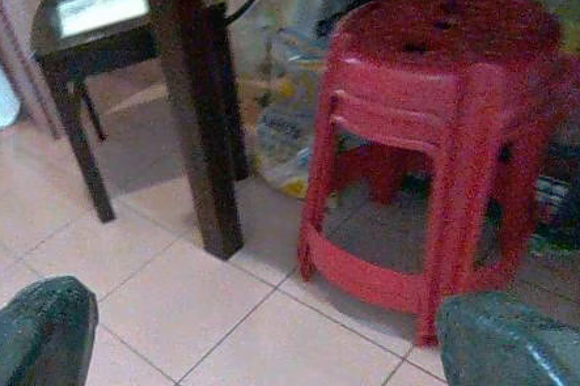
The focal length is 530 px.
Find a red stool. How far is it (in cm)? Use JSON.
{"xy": [444, 77], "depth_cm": 64.1}
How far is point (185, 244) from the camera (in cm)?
119.1
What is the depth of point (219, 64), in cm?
111.4
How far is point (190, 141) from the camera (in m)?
0.94
